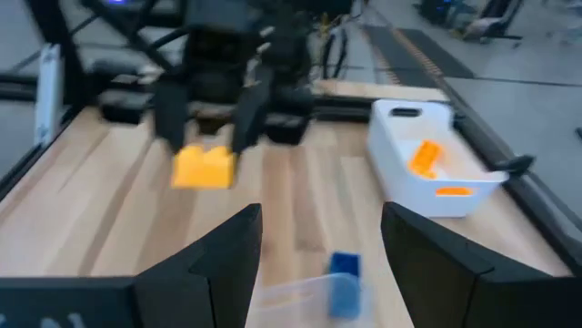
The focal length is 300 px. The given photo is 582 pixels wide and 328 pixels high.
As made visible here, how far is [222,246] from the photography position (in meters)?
0.071

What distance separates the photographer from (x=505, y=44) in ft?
14.857

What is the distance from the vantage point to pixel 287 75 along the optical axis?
0.510 m

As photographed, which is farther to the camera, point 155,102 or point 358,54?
point 358,54

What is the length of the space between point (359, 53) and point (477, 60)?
1.785 m

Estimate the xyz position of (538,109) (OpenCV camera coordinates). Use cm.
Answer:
(248.6, -57.4, 297.7)

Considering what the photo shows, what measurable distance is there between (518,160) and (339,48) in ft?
3.641

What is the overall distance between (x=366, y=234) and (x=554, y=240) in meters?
0.272

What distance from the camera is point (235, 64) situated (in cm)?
25.6

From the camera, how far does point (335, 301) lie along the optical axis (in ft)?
0.965

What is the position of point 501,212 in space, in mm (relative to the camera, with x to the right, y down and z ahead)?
(320, 73, 453)

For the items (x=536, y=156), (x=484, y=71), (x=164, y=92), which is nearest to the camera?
(x=164, y=92)

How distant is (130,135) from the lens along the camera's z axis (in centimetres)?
48.3

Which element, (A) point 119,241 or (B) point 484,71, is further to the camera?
(B) point 484,71

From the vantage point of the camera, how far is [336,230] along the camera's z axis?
391mm

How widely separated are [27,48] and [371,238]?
3.103m

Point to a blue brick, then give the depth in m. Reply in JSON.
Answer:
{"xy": [344, 282], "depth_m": 0.263}

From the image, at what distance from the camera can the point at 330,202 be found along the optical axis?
16.83 inches
